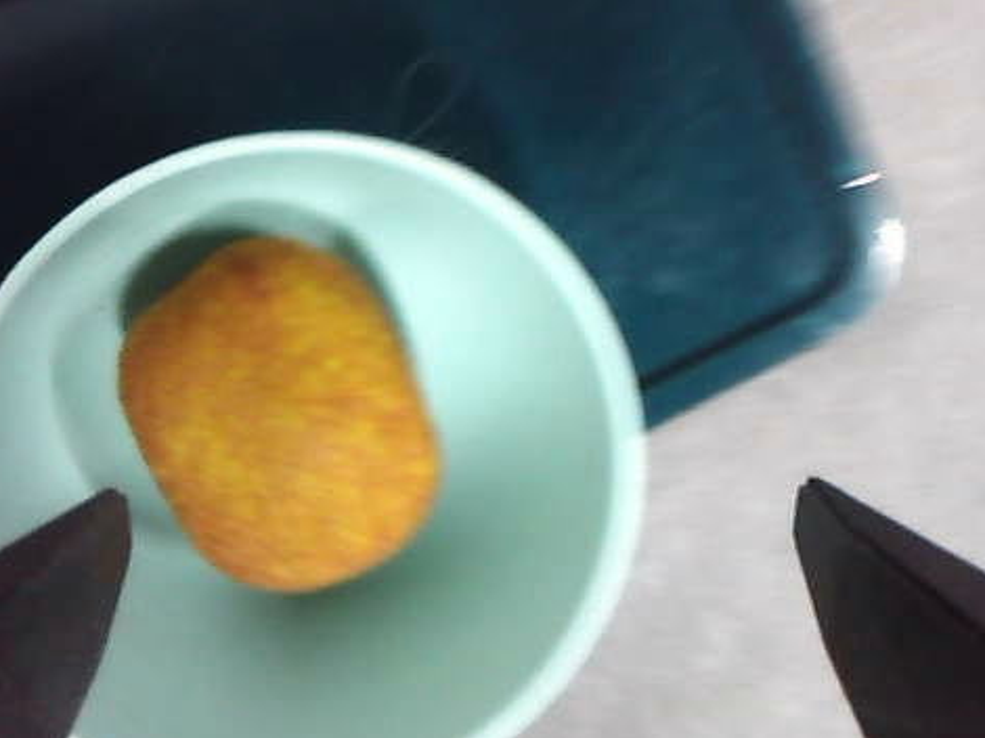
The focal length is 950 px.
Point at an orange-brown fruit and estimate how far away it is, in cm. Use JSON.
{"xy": [271, 401], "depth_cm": 17.9}
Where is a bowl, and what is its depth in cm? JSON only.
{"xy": [397, 674], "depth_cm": 19.3}
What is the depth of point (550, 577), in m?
0.189
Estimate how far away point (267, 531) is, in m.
0.183
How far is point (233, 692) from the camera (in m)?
0.189
